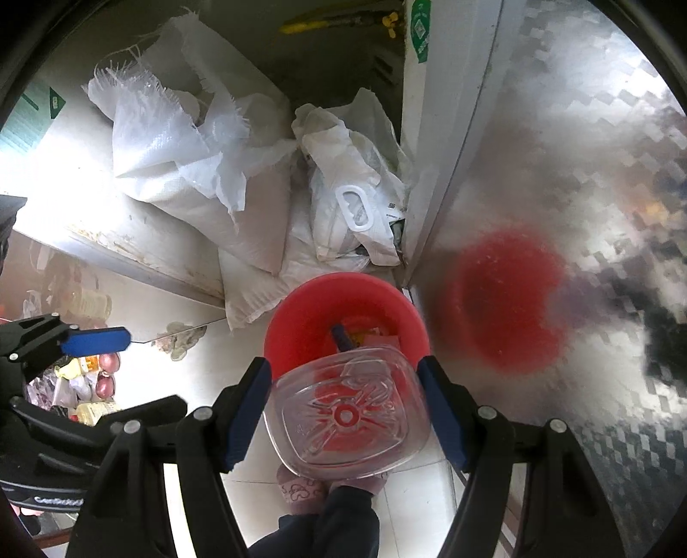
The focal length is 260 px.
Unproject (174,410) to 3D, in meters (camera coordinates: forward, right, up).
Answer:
(0.104, -0.089, -0.063)

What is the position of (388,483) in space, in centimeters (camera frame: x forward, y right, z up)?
(48.0, 10.6, -45.6)

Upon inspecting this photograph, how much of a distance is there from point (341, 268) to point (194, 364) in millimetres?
514

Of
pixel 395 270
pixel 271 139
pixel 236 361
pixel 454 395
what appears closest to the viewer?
pixel 454 395

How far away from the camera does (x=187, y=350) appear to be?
24.91 inches

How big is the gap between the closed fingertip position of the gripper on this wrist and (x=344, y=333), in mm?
382

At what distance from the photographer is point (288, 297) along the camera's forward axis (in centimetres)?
34.7

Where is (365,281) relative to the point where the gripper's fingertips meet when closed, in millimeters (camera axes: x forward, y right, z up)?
(209, 27, 48)

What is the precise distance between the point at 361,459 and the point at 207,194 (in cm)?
26.4

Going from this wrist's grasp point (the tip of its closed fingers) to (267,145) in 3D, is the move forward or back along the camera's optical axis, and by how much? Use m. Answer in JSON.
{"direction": "forward", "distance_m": 0.110}

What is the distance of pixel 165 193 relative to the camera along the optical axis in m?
0.217

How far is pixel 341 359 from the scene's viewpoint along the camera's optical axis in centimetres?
11.0

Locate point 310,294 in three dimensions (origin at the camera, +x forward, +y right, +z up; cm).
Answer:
(36.6, -4.7, -0.6)

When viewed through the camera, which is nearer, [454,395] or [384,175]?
[454,395]

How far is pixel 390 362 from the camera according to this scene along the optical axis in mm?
107

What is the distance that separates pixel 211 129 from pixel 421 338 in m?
0.336

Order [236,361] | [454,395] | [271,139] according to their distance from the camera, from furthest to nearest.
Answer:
1. [236,361]
2. [271,139]
3. [454,395]

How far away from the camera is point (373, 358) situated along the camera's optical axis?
10.9 cm

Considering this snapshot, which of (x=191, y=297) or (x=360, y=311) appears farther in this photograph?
(x=360, y=311)

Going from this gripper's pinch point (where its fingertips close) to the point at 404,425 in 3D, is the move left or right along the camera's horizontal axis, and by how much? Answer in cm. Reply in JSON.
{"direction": "right", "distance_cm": 2.5}

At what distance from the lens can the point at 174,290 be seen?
0.326 m

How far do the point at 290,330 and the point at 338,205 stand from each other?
20.0cm

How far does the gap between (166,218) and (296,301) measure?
23.8 centimetres

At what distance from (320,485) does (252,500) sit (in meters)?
0.249

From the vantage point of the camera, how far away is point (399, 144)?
0.252m

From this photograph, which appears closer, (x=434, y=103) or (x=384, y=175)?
(x=434, y=103)

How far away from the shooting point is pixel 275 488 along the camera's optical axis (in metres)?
0.519
